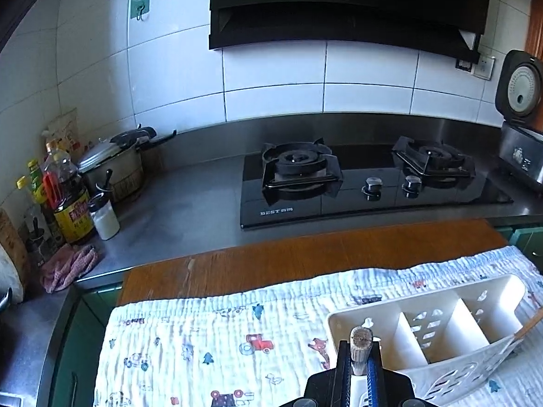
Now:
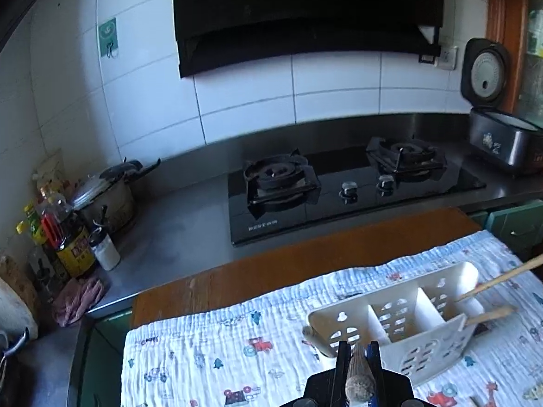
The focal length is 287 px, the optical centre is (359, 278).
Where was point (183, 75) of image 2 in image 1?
[212, 46]
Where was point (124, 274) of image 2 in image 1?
[121, 245]
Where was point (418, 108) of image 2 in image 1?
[448, 114]
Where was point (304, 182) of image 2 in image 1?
[326, 172]
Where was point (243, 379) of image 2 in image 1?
[234, 380]
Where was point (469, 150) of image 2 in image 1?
[496, 163]
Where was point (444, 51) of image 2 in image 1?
[482, 60]
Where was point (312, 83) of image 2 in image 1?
[345, 74]
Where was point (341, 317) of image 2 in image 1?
[367, 323]
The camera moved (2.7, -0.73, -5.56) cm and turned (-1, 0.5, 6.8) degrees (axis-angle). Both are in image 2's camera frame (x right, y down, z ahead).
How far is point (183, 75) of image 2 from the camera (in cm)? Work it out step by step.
Same point in image 1: (212, 46)
Lens distortion: too large to triangulate
Estimated depth: about 56.0 cm
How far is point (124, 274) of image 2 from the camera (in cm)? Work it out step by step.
Same point in image 1: (121, 245)
Lens distortion: too large to triangulate
Estimated depth: about 53.1 cm
